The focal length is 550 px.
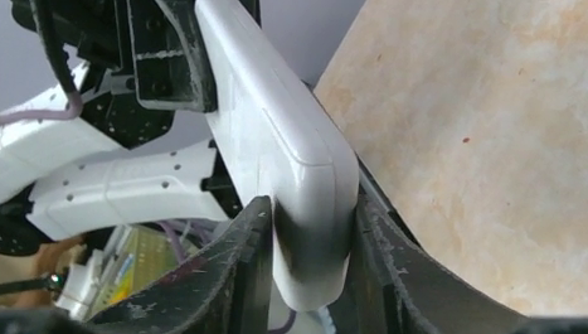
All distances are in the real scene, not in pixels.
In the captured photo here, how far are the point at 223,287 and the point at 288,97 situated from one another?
7.0 centimetres

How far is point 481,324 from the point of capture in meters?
0.07

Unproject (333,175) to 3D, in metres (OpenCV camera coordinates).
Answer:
(0.009, 0.002, 0.127)

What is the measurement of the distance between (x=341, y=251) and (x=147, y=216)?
1.376 ft

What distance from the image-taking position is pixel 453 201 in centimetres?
44.2

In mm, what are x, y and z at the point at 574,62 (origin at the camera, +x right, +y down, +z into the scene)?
(204, -75, 377)

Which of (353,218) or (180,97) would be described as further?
(180,97)

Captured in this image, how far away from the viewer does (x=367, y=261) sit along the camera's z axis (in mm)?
110

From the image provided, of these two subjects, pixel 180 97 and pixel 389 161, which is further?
pixel 389 161

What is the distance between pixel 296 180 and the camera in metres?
0.13

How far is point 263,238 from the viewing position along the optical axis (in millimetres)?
118

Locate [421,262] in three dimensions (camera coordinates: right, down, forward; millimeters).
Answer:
(23, 17, 97)

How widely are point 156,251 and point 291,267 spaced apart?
0.86 meters

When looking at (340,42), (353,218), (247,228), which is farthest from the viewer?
(340,42)

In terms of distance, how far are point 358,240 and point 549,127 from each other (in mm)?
308

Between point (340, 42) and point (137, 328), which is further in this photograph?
point (340, 42)

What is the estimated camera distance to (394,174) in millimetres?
528

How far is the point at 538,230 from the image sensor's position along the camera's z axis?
360 millimetres

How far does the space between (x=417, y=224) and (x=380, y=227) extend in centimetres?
36.9

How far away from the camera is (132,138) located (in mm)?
421

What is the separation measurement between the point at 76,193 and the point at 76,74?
0.15m

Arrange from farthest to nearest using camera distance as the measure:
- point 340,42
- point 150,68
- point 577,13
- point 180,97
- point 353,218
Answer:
point 340,42, point 577,13, point 150,68, point 180,97, point 353,218

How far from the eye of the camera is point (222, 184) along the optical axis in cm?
47.9
